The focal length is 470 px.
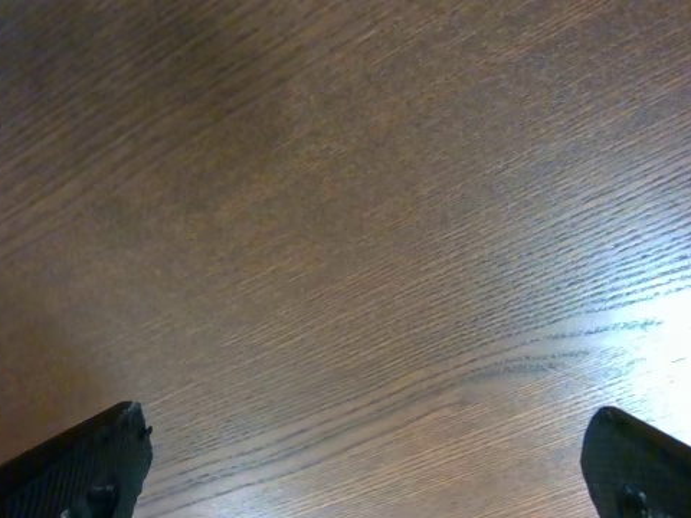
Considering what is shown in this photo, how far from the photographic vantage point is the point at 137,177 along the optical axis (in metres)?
0.22

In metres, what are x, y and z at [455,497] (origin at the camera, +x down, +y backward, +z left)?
(0.128, -0.247, -0.059)

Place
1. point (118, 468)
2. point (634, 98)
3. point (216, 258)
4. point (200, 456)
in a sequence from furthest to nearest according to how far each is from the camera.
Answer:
point (200, 456) > point (216, 258) > point (634, 98) > point (118, 468)

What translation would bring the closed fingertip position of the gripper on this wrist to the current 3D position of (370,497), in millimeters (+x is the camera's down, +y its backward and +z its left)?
(96, -159, -10)

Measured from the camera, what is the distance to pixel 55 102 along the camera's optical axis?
21.1 cm

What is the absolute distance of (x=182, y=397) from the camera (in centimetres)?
24.9

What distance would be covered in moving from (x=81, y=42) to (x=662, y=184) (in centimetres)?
25.5

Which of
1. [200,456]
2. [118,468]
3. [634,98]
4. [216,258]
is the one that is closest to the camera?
[118,468]

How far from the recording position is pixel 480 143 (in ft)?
0.64

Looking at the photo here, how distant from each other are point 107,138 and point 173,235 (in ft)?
0.17

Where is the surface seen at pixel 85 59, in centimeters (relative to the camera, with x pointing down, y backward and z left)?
(-8.6, -20.4, 11.2)

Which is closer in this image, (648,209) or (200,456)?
(648,209)

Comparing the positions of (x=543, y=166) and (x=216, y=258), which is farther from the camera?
(x=216, y=258)

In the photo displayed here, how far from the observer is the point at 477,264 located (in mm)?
209

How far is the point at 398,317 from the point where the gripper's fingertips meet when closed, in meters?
0.13

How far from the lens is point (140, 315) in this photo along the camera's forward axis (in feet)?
0.78

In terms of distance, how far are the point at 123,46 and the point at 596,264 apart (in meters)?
0.23

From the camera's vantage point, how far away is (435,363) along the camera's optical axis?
0.23 meters

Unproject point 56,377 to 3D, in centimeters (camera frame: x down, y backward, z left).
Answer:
(6.4, -25.5, 15.4)

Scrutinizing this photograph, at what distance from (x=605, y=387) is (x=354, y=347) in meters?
0.12

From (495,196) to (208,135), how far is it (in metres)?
0.13

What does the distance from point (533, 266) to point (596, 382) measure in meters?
0.07

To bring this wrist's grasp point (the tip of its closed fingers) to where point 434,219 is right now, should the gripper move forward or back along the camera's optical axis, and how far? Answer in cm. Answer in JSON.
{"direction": "forward", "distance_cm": 11.1}

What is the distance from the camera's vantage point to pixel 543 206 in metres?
0.20

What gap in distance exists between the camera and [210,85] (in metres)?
0.20

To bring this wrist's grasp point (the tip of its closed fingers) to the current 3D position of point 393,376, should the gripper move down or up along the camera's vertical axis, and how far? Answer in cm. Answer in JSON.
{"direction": "down", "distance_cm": 2.4}
